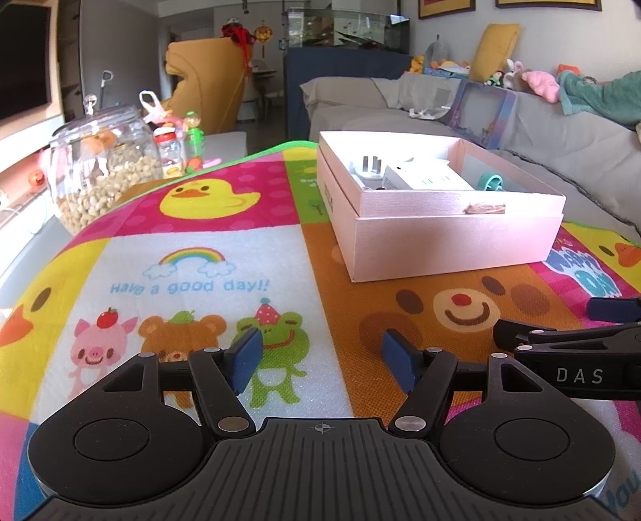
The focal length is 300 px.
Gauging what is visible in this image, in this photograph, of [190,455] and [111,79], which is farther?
[111,79]

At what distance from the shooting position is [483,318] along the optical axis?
0.18 meters

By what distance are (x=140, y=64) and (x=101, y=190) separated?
402.0 cm

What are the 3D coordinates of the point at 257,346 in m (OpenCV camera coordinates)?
(-0.029, 0.037, 0.129)

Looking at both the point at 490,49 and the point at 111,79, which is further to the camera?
the point at 111,79

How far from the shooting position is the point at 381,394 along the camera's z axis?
13.9cm

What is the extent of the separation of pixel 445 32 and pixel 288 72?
45.65 inches

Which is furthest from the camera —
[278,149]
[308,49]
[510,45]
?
[308,49]

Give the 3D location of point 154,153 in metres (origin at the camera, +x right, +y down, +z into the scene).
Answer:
(-0.366, -0.243, 0.551)

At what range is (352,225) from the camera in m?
0.19

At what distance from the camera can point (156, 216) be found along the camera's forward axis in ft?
0.97

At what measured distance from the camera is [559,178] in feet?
2.29

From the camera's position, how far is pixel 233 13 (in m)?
3.62

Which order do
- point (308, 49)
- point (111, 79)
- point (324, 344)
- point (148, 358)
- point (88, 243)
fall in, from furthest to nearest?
point (111, 79) > point (308, 49) > point (88, 243) > point (324, 344) > point (148, 358)

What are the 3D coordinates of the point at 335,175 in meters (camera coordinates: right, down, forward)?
(0.012, -0.073, 0.239)

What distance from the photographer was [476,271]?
0.22 m

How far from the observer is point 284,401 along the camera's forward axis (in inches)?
5.36

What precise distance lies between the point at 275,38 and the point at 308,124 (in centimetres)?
338.2

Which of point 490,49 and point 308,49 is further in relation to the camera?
point 308,49

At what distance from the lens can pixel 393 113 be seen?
144.2 cm

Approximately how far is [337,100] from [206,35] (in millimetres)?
4363

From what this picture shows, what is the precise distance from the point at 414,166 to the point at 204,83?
1.84 metres

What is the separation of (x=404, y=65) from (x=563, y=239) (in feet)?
7.33
